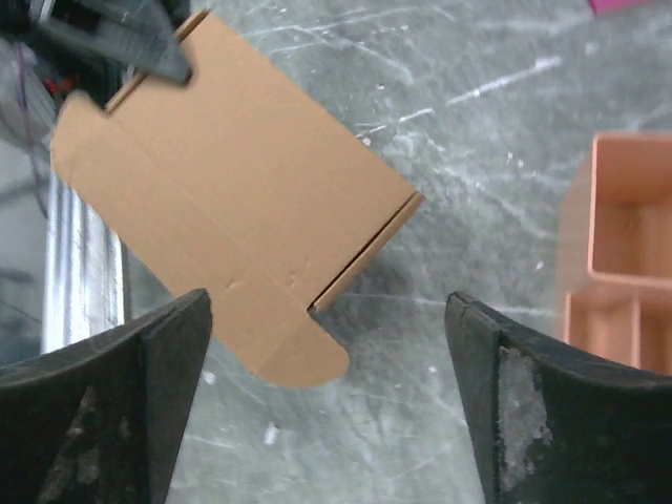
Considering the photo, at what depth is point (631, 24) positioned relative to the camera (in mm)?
338

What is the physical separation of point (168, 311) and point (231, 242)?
118mm

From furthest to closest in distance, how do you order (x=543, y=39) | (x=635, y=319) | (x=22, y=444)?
1. (x=543, y=39)
2. (x=635, y=319)
3. (x=22, y=444)

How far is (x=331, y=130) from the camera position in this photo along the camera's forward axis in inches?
9.50

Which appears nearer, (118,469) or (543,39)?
(118,469)

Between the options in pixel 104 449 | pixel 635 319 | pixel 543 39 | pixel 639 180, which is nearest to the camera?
pixel 104 449

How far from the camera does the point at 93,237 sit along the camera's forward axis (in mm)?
421

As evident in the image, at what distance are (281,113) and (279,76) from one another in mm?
24

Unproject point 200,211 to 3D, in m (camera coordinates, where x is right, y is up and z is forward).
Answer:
(-0.083, 0.022, 0.239)

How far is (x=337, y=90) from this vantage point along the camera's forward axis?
15.62 inches

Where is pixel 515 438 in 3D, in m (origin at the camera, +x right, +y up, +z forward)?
(0.038, -0.042, 0.092)

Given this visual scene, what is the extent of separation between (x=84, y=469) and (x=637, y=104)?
1.304 ft

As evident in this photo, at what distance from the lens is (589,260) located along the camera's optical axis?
0.210m

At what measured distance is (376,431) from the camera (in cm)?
29.4

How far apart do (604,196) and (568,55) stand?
0.454ft

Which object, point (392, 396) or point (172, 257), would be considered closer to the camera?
point (172, 257)

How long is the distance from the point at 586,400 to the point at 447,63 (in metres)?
0.367

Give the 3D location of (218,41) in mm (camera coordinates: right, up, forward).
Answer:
(-76, 127, 250)

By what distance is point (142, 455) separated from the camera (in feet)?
0.334

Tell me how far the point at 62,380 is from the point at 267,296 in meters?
0.157

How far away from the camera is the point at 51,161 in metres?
0.253

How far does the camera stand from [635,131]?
1.020 feet

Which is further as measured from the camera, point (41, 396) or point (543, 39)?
point (543, 39)
